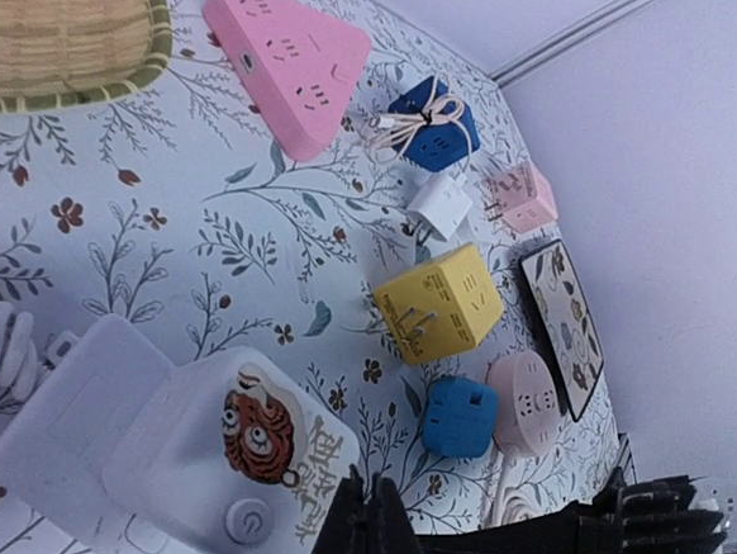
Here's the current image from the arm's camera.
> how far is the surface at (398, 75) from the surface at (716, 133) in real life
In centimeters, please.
~56.1cm
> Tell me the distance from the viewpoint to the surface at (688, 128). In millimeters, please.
It's about 571mm away.
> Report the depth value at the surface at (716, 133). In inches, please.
It's 21.2in away.
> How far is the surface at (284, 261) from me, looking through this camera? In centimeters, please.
Somewhere near 25.0cm.
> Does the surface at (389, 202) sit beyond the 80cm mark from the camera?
no
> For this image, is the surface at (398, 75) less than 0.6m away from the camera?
yes
